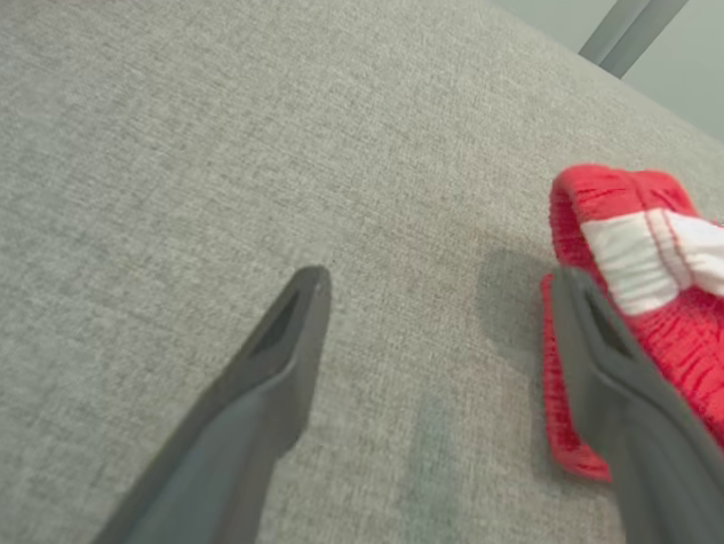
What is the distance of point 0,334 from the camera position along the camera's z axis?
0.110m

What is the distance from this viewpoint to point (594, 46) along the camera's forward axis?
62.4 centimetres

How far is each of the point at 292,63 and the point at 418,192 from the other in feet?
0.204

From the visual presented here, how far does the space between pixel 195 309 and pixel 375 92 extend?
0.107 meters

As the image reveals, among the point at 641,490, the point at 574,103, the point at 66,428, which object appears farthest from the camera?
the point at 574,103

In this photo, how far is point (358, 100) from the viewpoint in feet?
0.617

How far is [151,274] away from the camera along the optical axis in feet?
0.415

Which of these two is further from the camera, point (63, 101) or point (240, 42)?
point (240, 42)

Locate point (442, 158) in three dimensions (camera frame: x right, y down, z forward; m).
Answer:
(0.027, -0.039, 0.186)

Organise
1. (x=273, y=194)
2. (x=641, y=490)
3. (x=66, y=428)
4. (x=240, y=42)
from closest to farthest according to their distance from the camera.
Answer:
(x=641, y=490)
(x=66, y=428)
(x=273, y=194)
(x=240, y=42)

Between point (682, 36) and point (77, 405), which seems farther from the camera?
point (682, 36)

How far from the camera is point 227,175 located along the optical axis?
14.9 centimetres

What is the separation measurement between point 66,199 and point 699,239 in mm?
139

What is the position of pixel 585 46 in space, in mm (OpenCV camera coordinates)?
(264, -268, 626)

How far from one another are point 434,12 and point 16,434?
0.236 m

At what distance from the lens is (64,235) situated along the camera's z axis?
0.409ft

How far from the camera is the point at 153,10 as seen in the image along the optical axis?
176 millimetres

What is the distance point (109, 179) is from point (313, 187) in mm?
50

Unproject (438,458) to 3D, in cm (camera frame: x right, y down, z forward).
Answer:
(1.8, 4.2, 12.6)

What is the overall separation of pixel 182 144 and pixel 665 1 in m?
0.631

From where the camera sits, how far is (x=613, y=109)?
27.7cm

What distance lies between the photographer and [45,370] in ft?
0.359

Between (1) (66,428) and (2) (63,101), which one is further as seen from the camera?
(2) (63,101)
